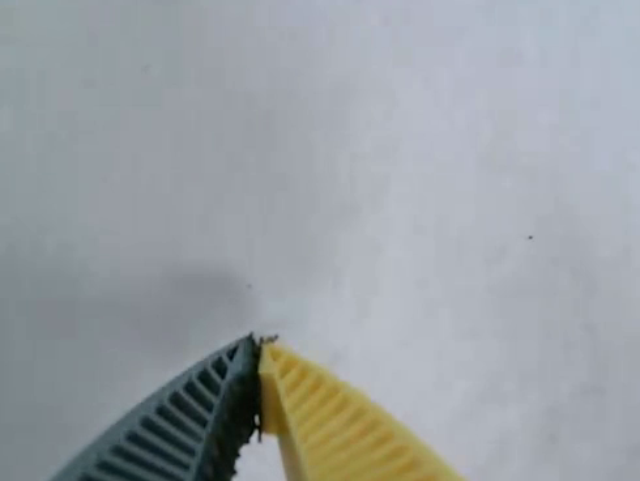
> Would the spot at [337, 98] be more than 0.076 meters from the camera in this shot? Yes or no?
Yes.
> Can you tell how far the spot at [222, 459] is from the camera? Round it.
10 centimeters.
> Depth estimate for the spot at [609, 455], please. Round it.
16 centimeters.
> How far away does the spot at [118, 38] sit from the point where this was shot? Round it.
14 centimeters.
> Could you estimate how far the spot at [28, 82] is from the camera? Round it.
13 centimeters.
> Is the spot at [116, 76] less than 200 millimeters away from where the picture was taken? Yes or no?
Yes.
